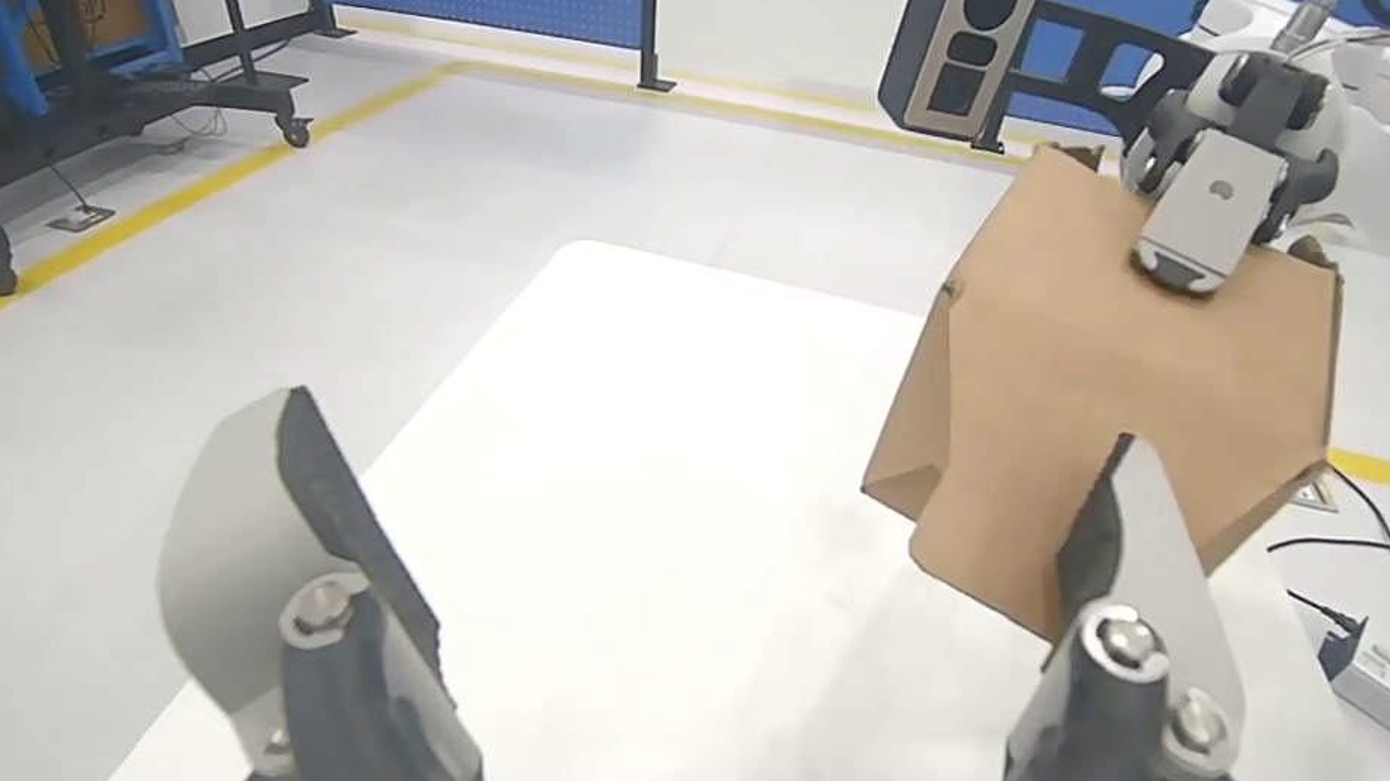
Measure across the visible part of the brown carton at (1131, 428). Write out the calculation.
Real size ≈ 7.6 cm
Endpoints: (920, 338), (1289, 496)
Apparent size = √((1289 - 920)² + (496 - 338)²) = 401 px
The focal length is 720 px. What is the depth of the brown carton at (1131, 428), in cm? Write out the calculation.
Distance = focal length · real size / apparent size = 720 · 7.6 / 401 = 13.6 cm
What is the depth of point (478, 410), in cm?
48.9
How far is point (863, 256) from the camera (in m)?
2.074
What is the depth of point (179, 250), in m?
1.699
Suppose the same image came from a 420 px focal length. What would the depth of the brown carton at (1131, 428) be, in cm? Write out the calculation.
Distance = focal length · real size / apparent size = 420 · 7.6 / 401 = 8.0 cm
